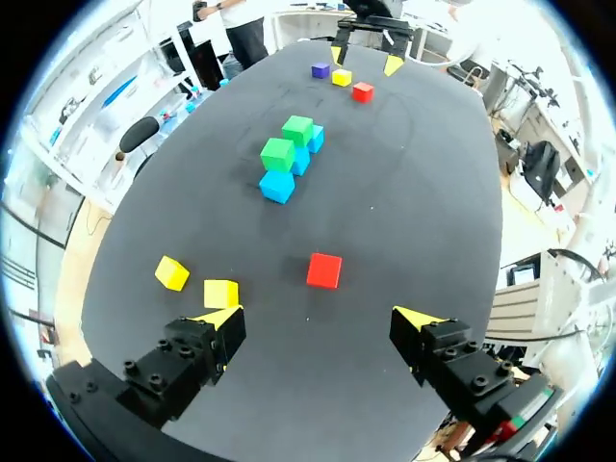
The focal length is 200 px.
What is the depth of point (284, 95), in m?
0.34
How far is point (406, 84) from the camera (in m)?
0.36
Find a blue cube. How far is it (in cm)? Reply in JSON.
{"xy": [276, 185], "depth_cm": 22.7}
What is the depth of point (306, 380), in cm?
17.6
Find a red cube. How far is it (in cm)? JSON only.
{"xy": [323, 271], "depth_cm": 19.2}
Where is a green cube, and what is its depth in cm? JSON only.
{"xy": [298, 127], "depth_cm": 22.2}
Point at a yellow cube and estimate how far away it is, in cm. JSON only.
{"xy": [171, 274], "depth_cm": 19.3}
